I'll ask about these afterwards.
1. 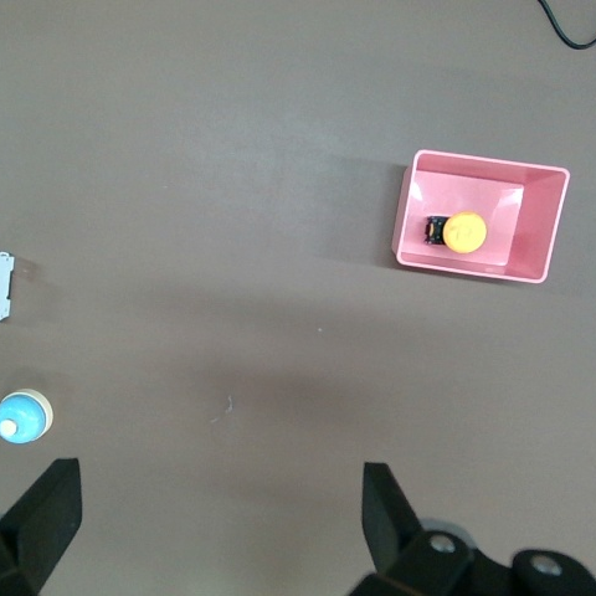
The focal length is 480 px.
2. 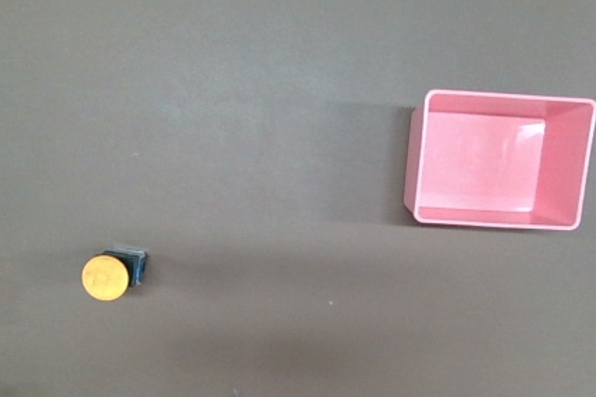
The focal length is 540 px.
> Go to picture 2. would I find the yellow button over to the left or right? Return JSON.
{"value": "left"}
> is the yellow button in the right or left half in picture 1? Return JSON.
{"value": "right"}
